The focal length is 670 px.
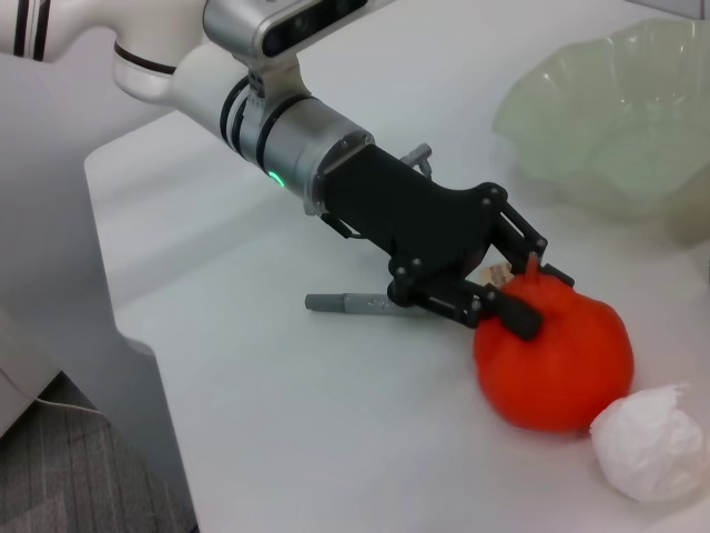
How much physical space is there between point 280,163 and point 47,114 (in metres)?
0.54

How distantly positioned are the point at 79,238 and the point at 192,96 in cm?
54.9

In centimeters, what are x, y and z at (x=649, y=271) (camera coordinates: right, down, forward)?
(18.1, 0.2, 42.7)

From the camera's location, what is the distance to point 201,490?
0.41m

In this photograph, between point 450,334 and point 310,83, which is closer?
point 450,334

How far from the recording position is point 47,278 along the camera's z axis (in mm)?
935

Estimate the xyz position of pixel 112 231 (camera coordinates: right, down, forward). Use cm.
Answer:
(-25.4, -3.7, 68.6)

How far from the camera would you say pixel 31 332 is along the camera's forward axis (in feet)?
3.20

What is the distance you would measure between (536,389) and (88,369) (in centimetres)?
87.7

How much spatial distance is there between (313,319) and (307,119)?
0.15 metres

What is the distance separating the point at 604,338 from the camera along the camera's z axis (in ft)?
1.10

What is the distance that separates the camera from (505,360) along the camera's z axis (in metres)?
0.35

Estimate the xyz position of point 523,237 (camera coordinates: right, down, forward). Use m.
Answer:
(0.092, -0.018, 0.388)

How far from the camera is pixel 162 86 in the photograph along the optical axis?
46.7 cm

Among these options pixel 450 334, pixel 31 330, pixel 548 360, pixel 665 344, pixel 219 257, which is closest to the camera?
pixel 548 360

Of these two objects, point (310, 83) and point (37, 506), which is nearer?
point (310, 83)

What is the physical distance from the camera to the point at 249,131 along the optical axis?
0.43m

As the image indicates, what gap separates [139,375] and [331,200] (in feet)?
2.62

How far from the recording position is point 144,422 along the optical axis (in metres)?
1.15

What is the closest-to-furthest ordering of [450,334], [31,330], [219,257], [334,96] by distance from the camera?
[450,334] < [219,257] < [334,96] < [31,330]

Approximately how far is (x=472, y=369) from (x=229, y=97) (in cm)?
23.2

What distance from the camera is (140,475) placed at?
147.6cm
